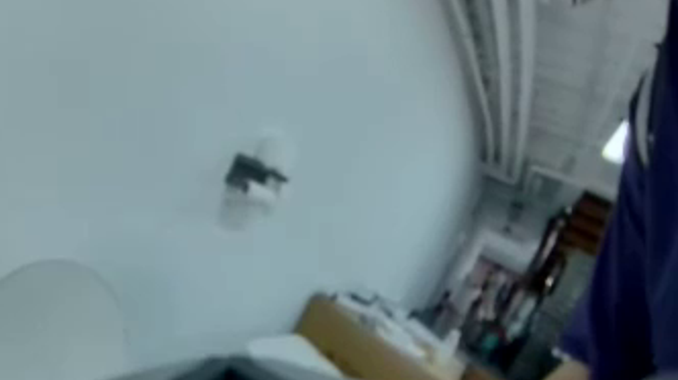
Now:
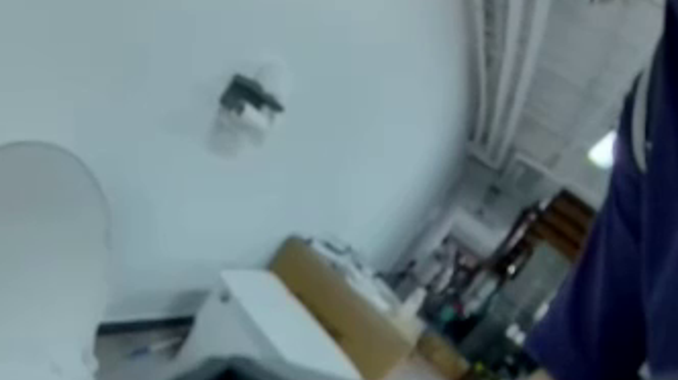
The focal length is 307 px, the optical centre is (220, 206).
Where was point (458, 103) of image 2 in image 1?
[463, 129]
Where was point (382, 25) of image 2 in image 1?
[374, 75]
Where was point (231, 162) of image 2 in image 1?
[244, 235]
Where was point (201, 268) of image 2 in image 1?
[224, 340]
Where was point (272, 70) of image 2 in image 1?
[273, 144]
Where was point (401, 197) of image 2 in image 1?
[422, 233]
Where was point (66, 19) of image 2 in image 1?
[68, 129]
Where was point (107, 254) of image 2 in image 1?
[128, 353]
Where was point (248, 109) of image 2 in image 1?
[252, 186]
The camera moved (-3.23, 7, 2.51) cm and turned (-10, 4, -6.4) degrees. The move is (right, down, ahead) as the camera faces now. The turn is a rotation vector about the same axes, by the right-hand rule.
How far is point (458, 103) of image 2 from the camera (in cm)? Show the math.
Match in image 1: (463, 129)
Lens distortion: too large to triangulate
Depth ≈ 228.6 cm
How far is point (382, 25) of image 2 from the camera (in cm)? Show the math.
Match in image 1: (374, 75)
Lens distortion: too large to triangulate
Depth ≈ 110.1 cm
